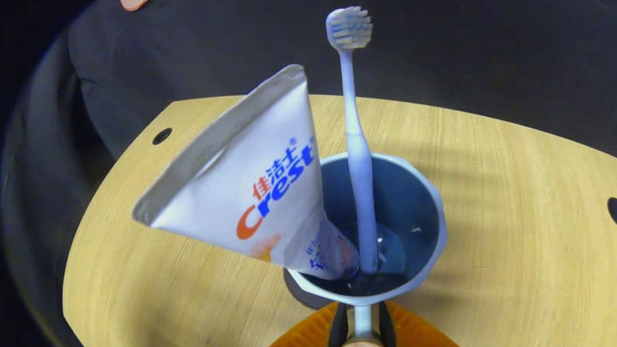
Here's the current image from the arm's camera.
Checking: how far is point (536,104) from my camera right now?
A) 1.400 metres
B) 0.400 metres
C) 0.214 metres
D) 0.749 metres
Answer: C) 0.214 metres
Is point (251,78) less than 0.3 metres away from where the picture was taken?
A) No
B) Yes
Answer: A) No
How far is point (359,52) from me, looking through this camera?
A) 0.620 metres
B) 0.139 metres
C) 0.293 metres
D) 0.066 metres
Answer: C) 0.293 metres
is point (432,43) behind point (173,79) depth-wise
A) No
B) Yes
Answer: A) No
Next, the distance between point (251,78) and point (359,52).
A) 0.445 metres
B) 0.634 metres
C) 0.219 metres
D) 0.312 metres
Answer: C) 0.219 metres
